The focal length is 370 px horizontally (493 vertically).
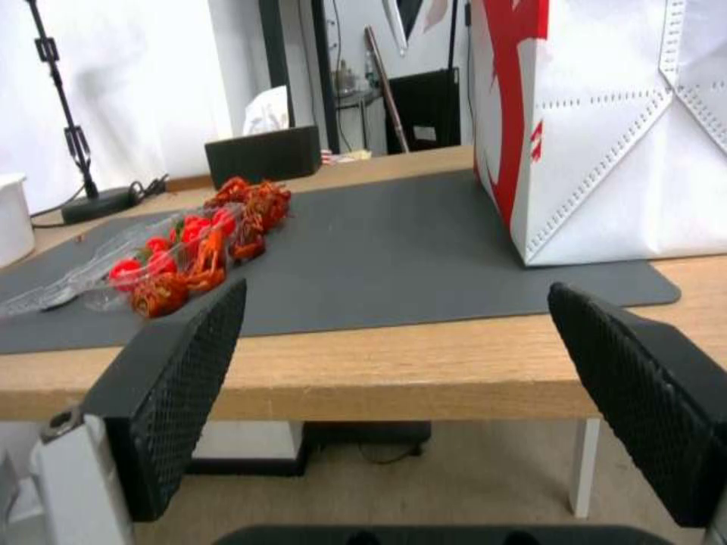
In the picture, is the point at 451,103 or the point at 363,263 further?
the point at 451,103

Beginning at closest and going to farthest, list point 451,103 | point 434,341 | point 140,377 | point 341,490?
point 140,377 → point 434,341 → point 341,490 → point 451,103

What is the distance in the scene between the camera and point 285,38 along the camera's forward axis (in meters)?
1.039

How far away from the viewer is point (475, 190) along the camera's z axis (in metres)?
0.511

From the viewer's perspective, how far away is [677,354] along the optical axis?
79mm

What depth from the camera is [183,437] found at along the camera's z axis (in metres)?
0.083

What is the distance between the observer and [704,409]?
6.7cm

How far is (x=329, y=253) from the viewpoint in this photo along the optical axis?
408mm

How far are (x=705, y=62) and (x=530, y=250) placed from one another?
142 mm

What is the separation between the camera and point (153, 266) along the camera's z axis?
0.361 m

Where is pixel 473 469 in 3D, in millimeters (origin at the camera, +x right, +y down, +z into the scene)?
(341, 454, 1148)

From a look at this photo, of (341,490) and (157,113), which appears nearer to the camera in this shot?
(157,113)

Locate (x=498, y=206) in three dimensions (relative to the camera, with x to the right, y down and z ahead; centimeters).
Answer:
(13.6, -5.2, 37.3)

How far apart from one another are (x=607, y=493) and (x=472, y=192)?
0.906m

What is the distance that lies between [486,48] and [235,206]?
0.350 meters

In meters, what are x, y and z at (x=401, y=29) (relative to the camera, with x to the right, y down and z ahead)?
(0.125, -0.612, 1.220)

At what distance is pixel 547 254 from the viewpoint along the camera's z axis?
29.6cm

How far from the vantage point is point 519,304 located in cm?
26.5

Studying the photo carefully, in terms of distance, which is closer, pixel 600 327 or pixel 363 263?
pixel 600 327

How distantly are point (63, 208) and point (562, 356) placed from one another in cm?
95.2

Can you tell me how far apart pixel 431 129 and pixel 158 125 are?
210.0cm

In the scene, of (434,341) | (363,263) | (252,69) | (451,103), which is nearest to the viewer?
(434,341)

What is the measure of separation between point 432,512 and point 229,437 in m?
0.682
